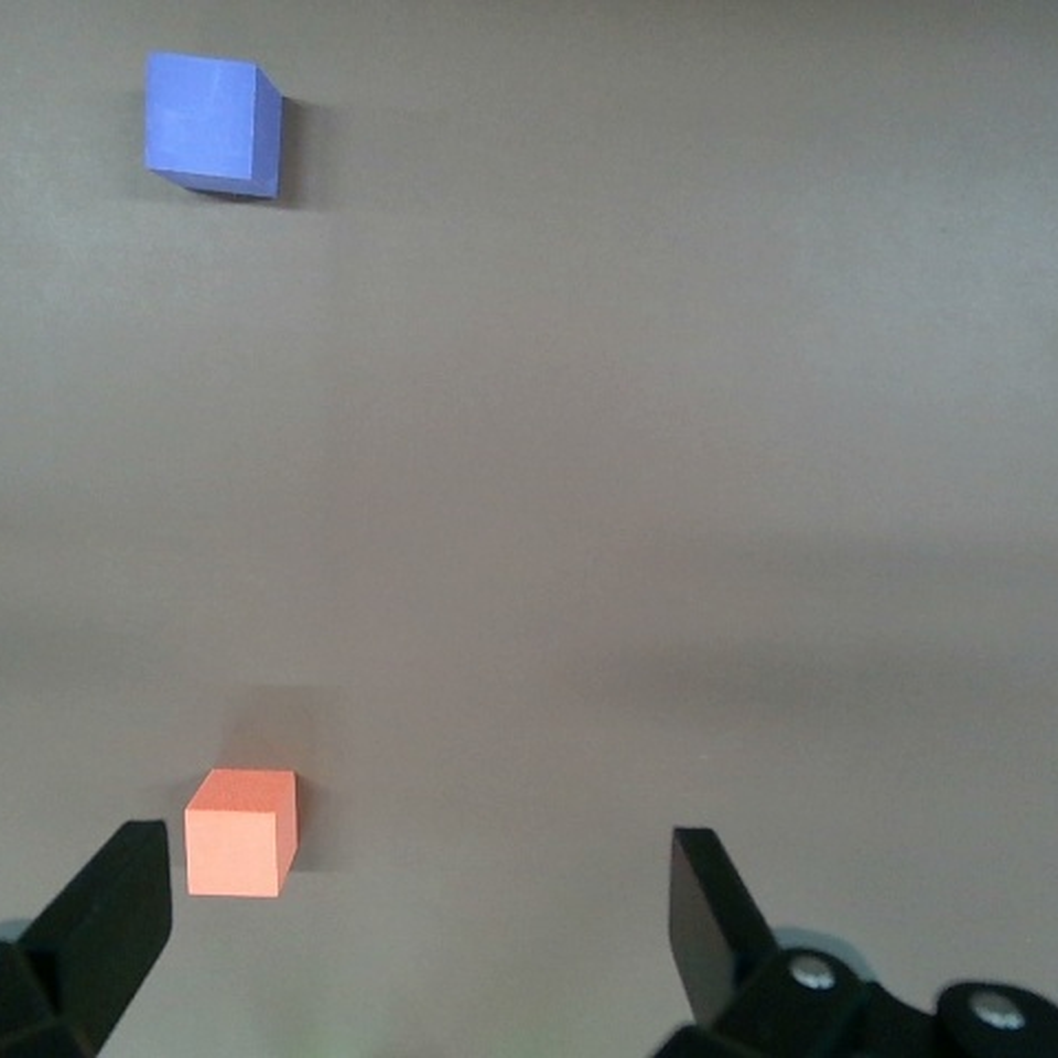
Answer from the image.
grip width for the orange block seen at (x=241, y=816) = 75 millimeters
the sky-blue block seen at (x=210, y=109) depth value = 461 millimeters
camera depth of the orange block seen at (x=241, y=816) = 560 millimeters
